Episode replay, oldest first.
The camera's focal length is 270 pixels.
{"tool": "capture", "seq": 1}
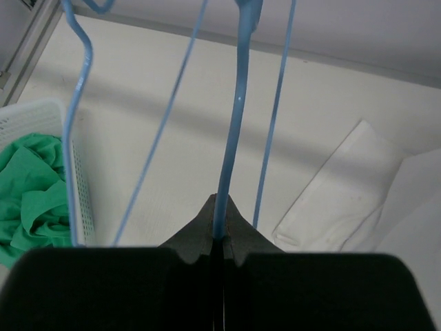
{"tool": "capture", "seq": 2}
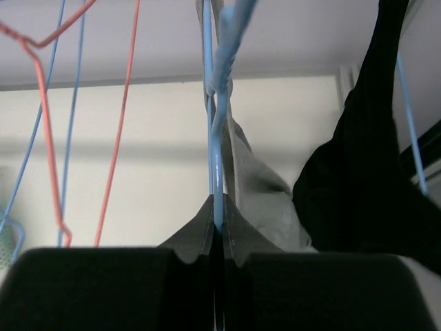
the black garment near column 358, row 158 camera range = 37.3 cm
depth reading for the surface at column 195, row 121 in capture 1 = 56.5 cm
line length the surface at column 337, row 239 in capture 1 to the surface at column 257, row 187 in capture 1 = 17.0 cm
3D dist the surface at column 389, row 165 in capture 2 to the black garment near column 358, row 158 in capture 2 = 10.3 cm
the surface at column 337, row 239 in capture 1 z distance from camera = 47.8 cm
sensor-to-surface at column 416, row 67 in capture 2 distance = 46.3 cm
